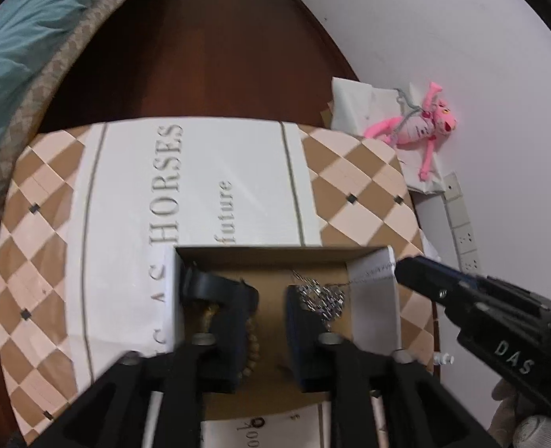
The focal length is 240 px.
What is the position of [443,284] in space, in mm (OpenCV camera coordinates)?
(92, 32, 107)

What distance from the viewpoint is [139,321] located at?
7.09 inches

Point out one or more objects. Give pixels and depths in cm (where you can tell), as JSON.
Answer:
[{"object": "silver heart pendant", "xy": [321, 300], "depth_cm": 23.0}, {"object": "wooden bead bracelet", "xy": [252, 350]}]

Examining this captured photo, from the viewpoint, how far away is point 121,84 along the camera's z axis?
0.740 m

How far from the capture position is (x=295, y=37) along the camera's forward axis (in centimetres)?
115.5

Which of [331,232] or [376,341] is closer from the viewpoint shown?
[376,341]

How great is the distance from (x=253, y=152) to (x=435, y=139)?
697 mm

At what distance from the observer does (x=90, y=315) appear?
166mm

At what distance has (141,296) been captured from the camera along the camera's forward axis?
18.8 cm

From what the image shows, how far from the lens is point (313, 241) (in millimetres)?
252

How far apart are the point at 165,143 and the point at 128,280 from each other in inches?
5.95

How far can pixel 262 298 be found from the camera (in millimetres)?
217

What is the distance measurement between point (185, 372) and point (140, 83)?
1083mm

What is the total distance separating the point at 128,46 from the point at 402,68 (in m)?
1.278

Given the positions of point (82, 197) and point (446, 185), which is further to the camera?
point (446, 185)

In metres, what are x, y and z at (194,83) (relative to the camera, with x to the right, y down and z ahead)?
(-0.323, -0.572, 0.833)

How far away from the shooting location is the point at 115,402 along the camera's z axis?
4.2cm

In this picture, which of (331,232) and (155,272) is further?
(331,232)
